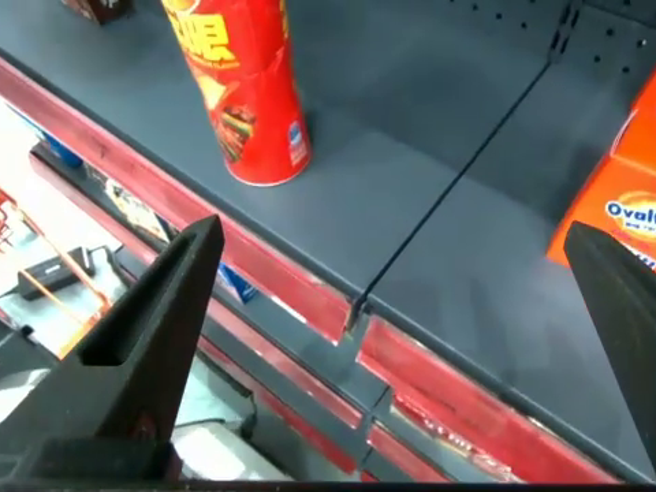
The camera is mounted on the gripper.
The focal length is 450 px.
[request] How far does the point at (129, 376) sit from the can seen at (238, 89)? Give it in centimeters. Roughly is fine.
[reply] Approximately 22 centimeters.
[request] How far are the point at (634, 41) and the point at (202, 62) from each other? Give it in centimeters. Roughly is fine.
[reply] Close to 33 centimeters.
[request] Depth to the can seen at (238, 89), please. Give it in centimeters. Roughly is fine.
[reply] Depth: 27 centimeters.
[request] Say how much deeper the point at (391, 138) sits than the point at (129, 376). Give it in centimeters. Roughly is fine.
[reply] About 28 centimeters further away.
